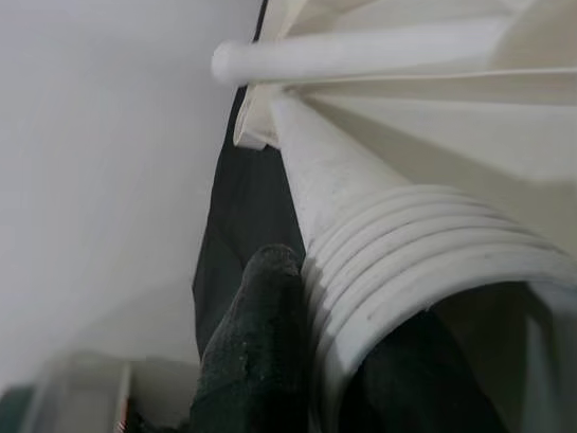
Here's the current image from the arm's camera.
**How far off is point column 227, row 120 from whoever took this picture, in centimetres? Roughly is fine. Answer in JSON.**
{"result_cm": 73}

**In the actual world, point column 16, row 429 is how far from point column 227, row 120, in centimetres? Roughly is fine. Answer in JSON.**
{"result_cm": 56}

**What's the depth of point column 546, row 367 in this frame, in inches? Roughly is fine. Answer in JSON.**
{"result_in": 3}

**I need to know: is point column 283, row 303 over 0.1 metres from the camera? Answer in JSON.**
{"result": false}

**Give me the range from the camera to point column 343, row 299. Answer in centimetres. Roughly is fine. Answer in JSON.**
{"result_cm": 7}

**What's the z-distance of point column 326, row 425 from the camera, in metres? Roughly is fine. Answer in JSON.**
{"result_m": 0.06}

